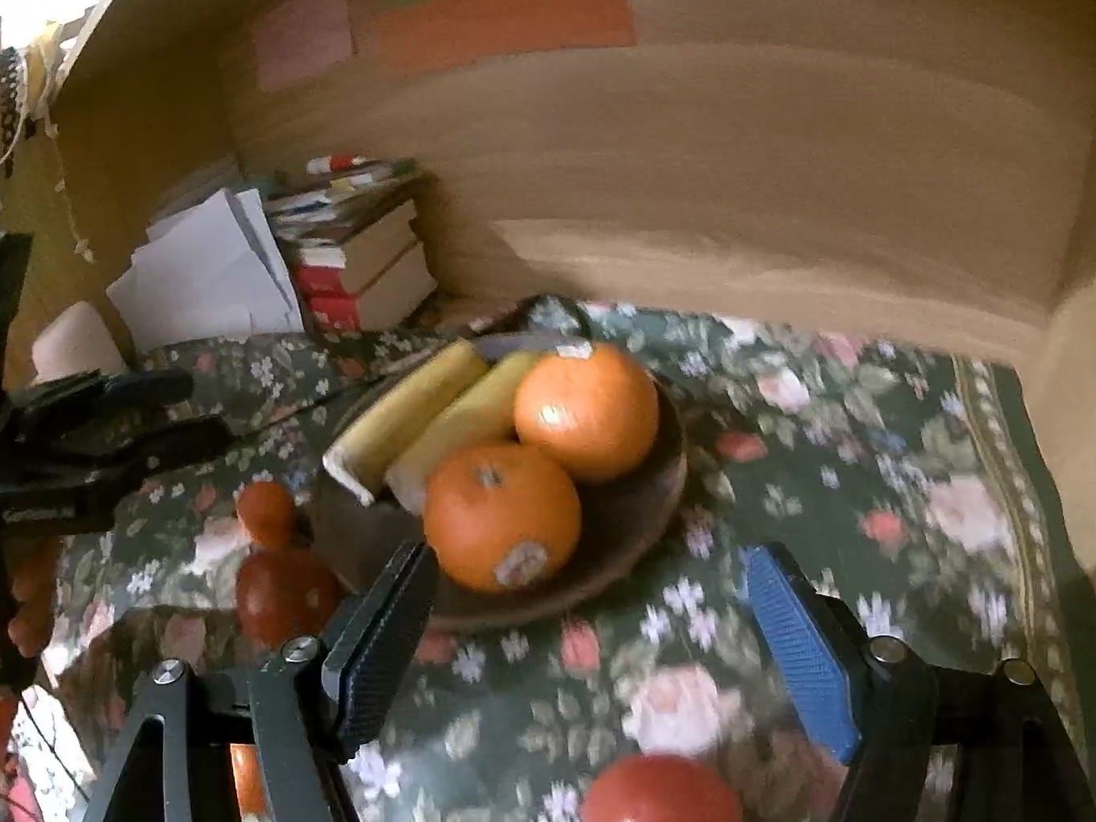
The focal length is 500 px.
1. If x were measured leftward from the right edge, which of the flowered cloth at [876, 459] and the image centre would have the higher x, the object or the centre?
the centre
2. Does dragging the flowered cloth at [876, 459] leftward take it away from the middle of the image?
no
